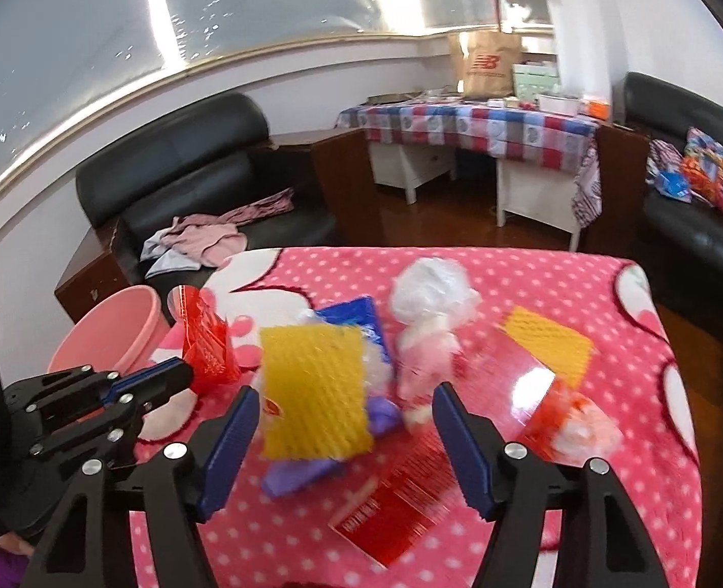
Checking: how far is the white plastic bag near x=431, y=287 from my camera right now?
Answer: 22.4 cm
Checking: how far is the long red box near x=395, y=505 from my camera right now?
Answer: 12.6 cm
Checking: how far is the red wrapper near x=205, y=348 from my camera right now?
Answer: 18.2 cm
Checking: how far is the orange wrapper near x=573, y=419 from my camera right now?
Answer: 12.1 cm
Checking: how far is the spot at x=317, y=396 from my camera right now?
Answer: 15.7 cm
